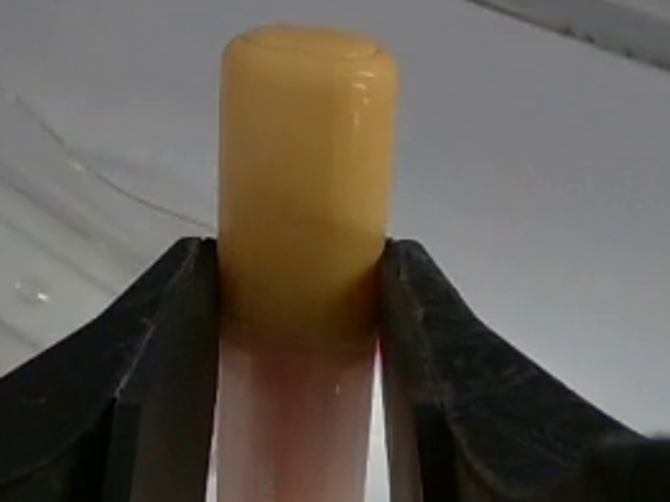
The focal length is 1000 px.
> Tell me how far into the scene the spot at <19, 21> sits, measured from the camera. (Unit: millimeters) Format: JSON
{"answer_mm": 398}
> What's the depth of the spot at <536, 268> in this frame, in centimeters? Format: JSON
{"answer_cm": 45.6}
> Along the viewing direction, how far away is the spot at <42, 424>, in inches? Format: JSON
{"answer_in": 3.2}
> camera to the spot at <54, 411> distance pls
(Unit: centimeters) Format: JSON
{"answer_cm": 8.5}
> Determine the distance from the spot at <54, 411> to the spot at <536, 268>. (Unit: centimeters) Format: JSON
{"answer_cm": 38.9}
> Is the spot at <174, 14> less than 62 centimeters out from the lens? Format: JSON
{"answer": true}
